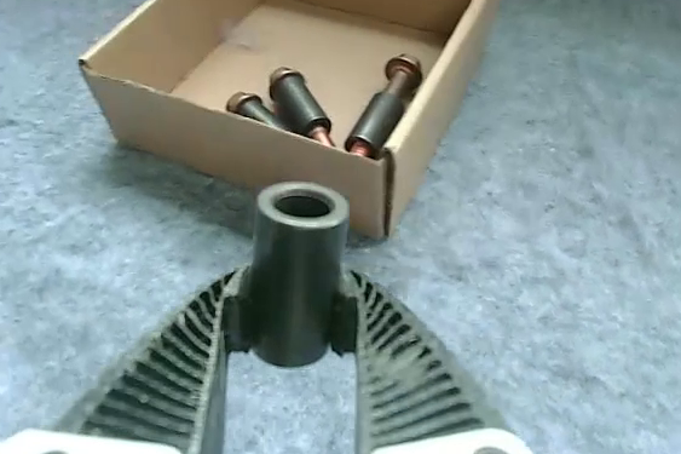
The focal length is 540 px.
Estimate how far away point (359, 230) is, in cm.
23.3
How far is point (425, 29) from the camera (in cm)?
32.3
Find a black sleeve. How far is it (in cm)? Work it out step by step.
Pixel: (298, 266)
Endpoints: (280, 365), (302, 182)
Size in pixels = √((302 − 280)² + (365 − 182)²) = 184 px
True size ≈ 3.7 cm
Distance = focal length × true size / size in pixels = 540 × 3.7 / 184 = 10.9 cm
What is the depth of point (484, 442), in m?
0.07
